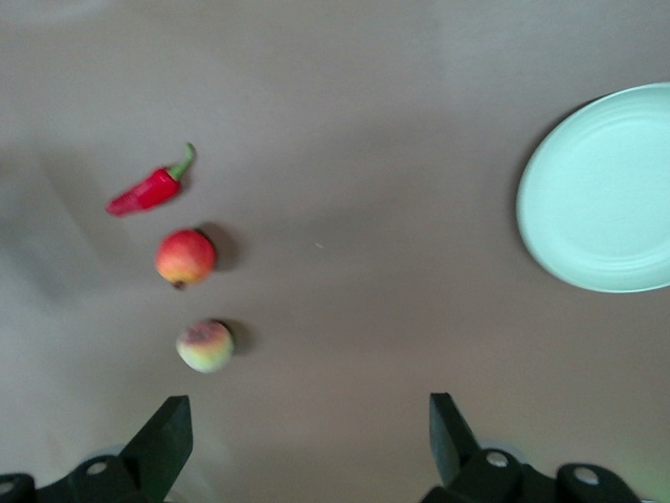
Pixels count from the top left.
[request] Suppose the image is cut down the middle and the two halves trade places. Would the red fruit located at (186, 256) then sit in the right-hand half?
a: no
b: yes
[reply] b
[request] In a 180-degree rotated copy of this photo, is the gripper to the right of the red fruit located at (186, 256)?
a: no
b: yes
[reply] a
